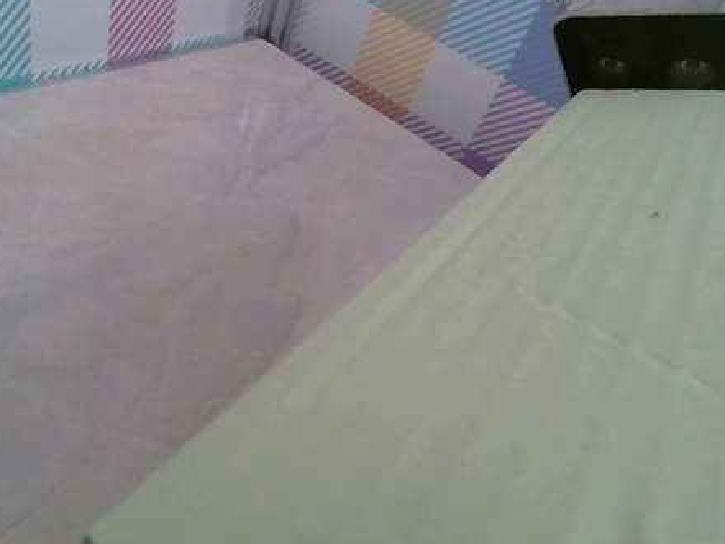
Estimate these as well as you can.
Q: depth check: the point at <5, 389> beyond the point at <343, 179>? True or false?
A: false
Q: depth check: the point at <4, 25> beyond the point at <184, 426>? True or false?
A: true
Q: depth check: the point at <376, 145> beyond the point at <233, 238>? True or false?
A: true
Q: Depth estimate for the point at <35, 482>, please. Give it in m. A rough figure will do.
A: 0.30 m
Q: Taking depth into account, what's the distance between the point at <233, 238> and the point at <184, 426>? Give it in m. A rough figure will do.
A: 0.18 m
